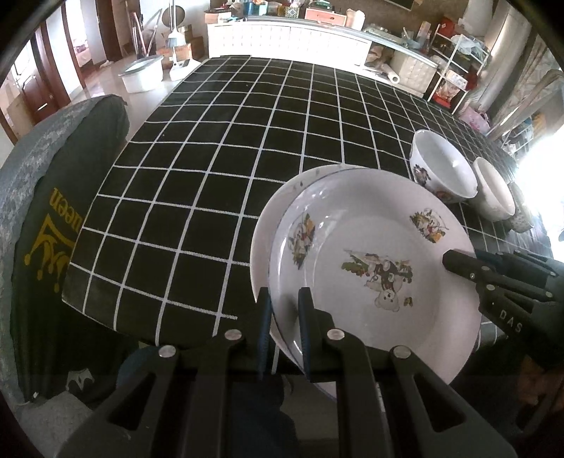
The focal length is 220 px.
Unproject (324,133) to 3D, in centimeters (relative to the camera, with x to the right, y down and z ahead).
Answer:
(5.4, -14.2, 27.3)

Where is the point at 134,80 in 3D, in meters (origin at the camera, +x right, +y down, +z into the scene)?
(-1.030, -1.061, 0.903)

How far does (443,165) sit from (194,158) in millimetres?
340

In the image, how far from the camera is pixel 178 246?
185 millimetres

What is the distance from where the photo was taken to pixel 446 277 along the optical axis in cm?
15.1

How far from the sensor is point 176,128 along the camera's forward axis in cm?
25.4

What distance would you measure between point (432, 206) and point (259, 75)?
1.279 feet

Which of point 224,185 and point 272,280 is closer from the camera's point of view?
point 272,280

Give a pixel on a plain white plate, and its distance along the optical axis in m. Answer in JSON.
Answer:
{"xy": [267, 225], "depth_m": 0.146}

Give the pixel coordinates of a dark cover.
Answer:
(53, 211)

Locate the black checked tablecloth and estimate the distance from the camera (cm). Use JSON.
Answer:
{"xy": [246, 140], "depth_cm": 25.2}

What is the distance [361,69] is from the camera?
1204 millimetres

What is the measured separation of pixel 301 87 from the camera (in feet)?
1.091

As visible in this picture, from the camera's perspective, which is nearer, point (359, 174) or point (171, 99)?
point (359, 174)

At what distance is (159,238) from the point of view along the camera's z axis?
7.31 inches

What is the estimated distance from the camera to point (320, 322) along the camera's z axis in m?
0.086

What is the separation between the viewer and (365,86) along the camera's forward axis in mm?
375

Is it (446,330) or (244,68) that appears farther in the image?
(244,68)

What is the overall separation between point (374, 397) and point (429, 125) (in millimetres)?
509

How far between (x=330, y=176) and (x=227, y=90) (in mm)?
297
